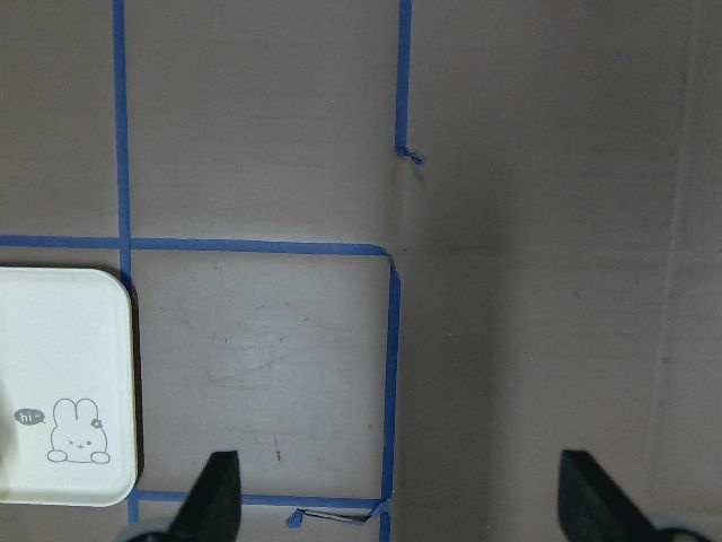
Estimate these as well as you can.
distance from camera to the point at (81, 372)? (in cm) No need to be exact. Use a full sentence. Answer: In camera coordinates, the point at (81, 372) has a depth of 48 cm.
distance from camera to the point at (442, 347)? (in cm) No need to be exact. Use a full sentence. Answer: In camera coordinates, the point at (442, 347) has a depth of 47 cm.
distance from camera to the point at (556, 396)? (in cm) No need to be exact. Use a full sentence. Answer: In camera coordinates, the point at (556, 396) has a depth of 48 cm.
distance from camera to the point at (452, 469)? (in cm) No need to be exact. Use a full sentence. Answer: In camera coordinates, the point at (452, 469) has a depth of 49 cm.
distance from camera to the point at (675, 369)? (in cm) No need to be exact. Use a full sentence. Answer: In camera coordinates, the point at (675, 369) has a depth of 47 cm.
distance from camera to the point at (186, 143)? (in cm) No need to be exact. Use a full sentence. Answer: In camera coordinates, the point at (186, 143) has a depth of 45 cm.
